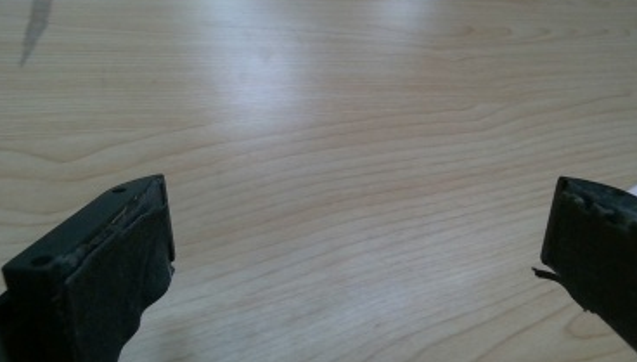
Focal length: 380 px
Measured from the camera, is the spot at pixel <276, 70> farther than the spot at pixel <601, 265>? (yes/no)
Yes

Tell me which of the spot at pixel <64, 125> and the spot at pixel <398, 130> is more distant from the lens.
The spot at pixel <398, 130>

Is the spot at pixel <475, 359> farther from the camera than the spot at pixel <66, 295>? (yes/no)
Yes

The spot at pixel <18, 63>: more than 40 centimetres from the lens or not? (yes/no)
No

